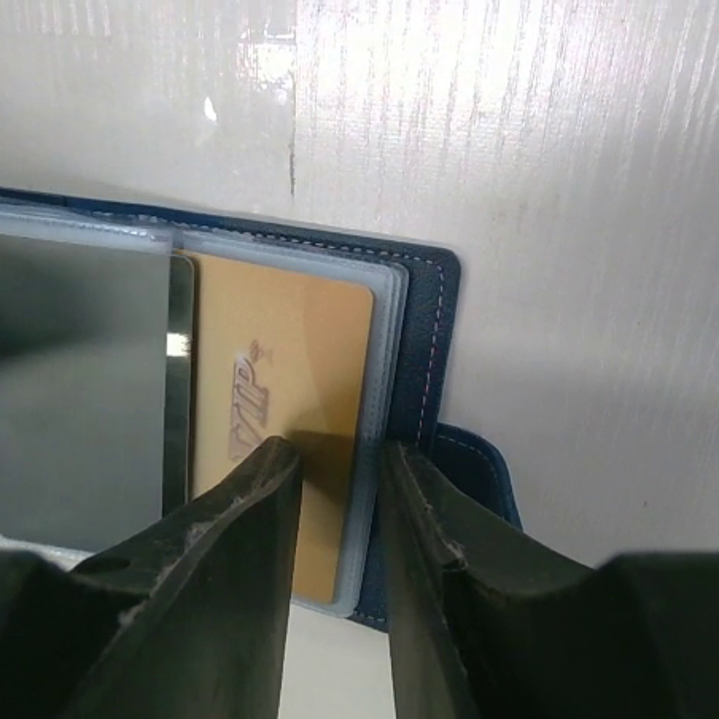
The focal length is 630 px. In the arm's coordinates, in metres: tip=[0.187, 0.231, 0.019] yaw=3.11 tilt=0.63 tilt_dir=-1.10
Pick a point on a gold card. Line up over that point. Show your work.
Gold card: pixel (290, 350)
Where the gripper would land: (341, 451)
Gap right in the picture: about -0.012 m
Gap up in the picture: about 0.024 m
Picture right, in the arm's axes = (cos(yaw), sin(yaw)) = (cos(3.11), sin(3.11)) = (-1.000, 0.032)
Picture up, in the arm's axes = (-sin(yaw), cos(yaw)) = (-0.032, -1.000)
Move = gap right * picture right + gap up * picture up = -0.012 * (-1.000, 0.032) + 0.024 * (-0.032, -1.000) = (0.011, -0.024) m
New position = tip + move = (0.187, 0.231) + (0.011, -0.024) = (0.198, 0.207) m
Length of the move = sqrt(0.011^2 + (-0.024)^2) = 0.026 m
Lined up to begin with (within 0.02 m)? 0.026 >= 0.02, so no
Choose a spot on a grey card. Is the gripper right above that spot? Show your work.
Grey card: pixel (75, 382)
Where the gripper would land: (341, 451)
Gap right in the picture: about -0.070 m
Gap up in the picture: about 0.011 m
Picture right, in the arm's axes = (cos(yaw), sin(yaw)) = (cos(3.11), sin(3.11)) = (-1.000, 0.032)
Picture up, in the arm's axes = (-sin(yaw), cos(yaw)) = (-0.032, -1.000)
Move = gap right * picture right + gap up * picture up = -0.070 * (-1.000, 0.032) + 0.011 * (-0.032, -1.000) = (0.070, -0.013) m
New position = tip + move = (0.187, 0.231) + (0.070, -0.013) = (0.257, 0.218) m
Length of the move = sqrt(0.070^2 + (-0.013)^2) = 0.071 m
Lined up (within 0.02 m)? 0.071 >= 0.02, so no
